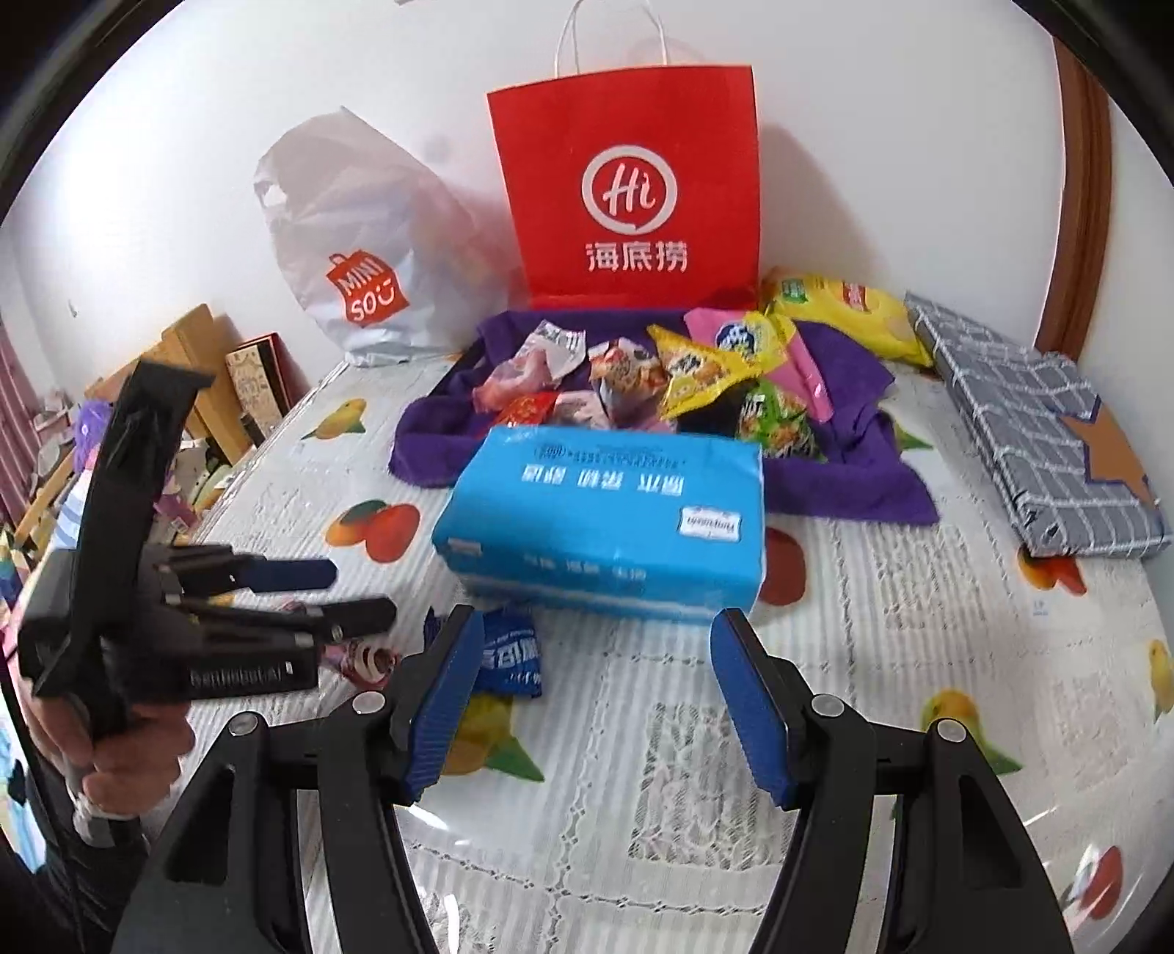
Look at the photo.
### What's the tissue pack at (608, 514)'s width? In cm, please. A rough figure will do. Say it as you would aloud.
nine centimetres

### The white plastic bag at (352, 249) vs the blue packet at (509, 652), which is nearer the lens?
the blue packet

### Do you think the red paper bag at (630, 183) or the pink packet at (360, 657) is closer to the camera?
the pink packet

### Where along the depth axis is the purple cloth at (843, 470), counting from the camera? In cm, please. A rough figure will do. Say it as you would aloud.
twenty-three centimetres

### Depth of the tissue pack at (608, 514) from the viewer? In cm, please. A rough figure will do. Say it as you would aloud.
twenty centimetres

